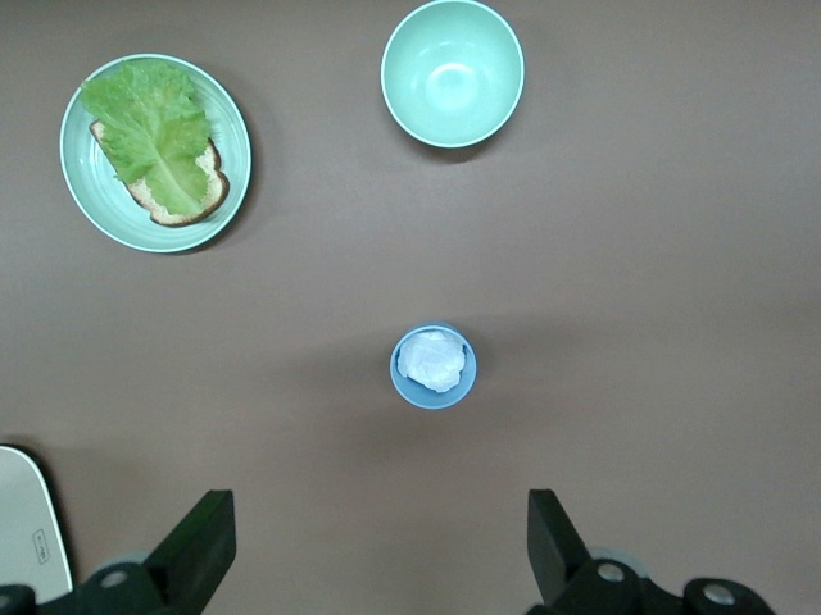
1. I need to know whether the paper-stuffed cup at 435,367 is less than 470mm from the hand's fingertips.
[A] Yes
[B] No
A
